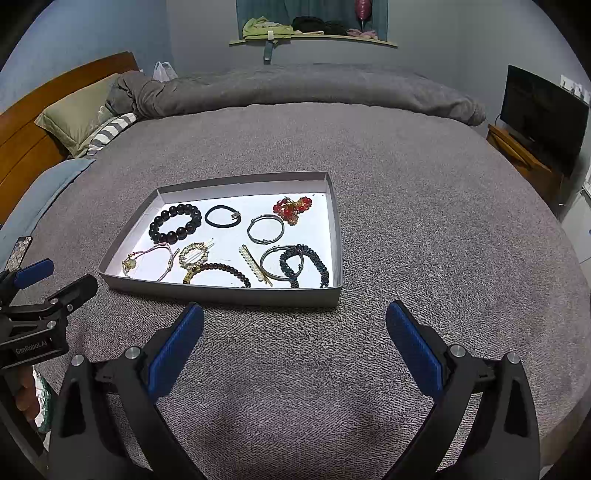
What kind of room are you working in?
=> You are working in a bedroom, in front of a large bed.
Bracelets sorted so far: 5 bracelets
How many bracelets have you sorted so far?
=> 5 bracelets
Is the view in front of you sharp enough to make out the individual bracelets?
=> Yes, the image is clear enough to tell the individual bracelets apart.
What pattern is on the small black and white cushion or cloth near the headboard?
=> Stripes
For this photo, is the surface at [398, 407] or the surface at [408, 267] closer to the camera?
=> the surface at [398, 407]
Which is farther from the spot the photo was taken from, the surface at [335, 304] or the grey bedspread at pixel [406, 185]?
=> the grey bedspread at pixel [406, 185]
